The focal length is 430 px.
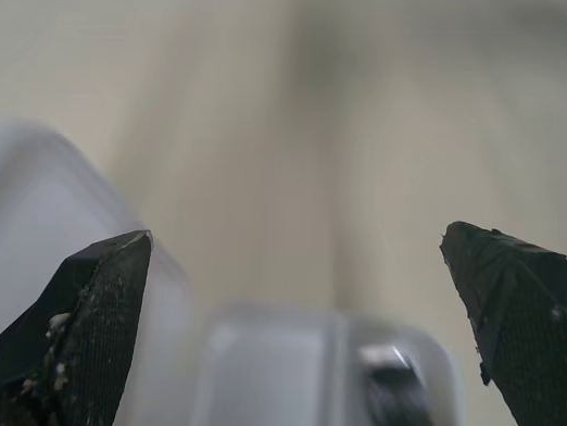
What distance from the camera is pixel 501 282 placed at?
0.082 m

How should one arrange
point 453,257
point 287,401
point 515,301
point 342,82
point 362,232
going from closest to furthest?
point 515,301
point 453,257
point 287,401
point 362,232
point 342,82

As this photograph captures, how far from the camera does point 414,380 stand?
0.468 ft

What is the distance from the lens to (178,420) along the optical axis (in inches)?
5.33

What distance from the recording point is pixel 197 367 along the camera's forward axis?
0.477ft

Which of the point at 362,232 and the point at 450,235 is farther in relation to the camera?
the point at 362,232

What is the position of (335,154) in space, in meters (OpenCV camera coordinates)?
(0.025, -0.028, 0.209)

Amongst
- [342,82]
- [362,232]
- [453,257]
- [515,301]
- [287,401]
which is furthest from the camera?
[342,82]

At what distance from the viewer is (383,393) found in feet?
0.463

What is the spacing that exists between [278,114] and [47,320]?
0.179m

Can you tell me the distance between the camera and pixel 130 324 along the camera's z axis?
0.086 metres

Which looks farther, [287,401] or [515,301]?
[287,401]

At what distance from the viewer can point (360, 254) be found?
174 mm

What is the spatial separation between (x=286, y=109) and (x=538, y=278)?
17.4 cm

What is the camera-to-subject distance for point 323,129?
21.9 centimetres

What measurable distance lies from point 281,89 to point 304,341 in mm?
142

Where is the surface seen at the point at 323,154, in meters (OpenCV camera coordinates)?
(0.019, -0.028, 0.208)

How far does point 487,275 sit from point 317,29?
0.226m

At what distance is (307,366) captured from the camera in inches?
5.82

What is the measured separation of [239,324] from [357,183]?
0.280ft

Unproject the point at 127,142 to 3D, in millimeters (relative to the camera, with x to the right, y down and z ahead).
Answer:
(-77, -35, 207)

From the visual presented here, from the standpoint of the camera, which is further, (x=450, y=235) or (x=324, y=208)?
(x=324, y=208)
